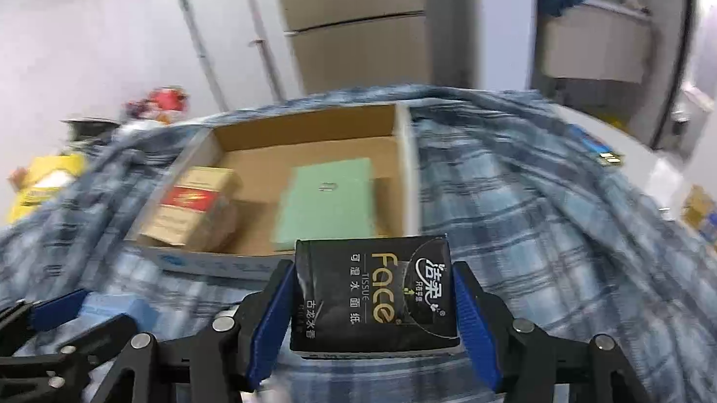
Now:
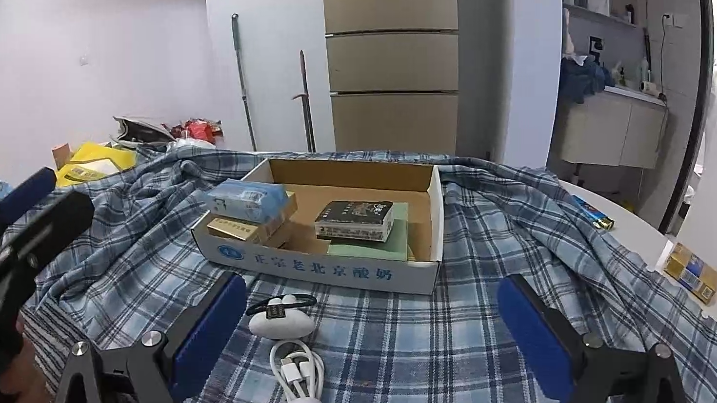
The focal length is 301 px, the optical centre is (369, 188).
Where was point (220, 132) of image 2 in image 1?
[184, 96]
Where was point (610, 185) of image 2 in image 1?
[595, 98]
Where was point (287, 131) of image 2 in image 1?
[248, 80]
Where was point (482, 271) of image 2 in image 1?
[470, 239]
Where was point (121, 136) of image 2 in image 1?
[72, 138]
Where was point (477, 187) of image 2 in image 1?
[456, 122]
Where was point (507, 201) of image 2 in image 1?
[494, 137]
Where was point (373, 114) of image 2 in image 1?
[335, 47]
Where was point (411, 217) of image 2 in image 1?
[380, 172]
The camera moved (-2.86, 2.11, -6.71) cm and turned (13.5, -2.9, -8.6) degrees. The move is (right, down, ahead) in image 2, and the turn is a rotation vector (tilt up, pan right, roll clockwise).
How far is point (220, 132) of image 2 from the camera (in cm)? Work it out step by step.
In image 1: (184, 96)
Lens distortion: too large to triangulate
Estimated depth ≈ 301.1 cm
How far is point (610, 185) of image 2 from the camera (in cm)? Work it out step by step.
In image 1: (595, 98)
Lens distortion: too large to triangulate
Estimated depth ≈ 169.9 cm
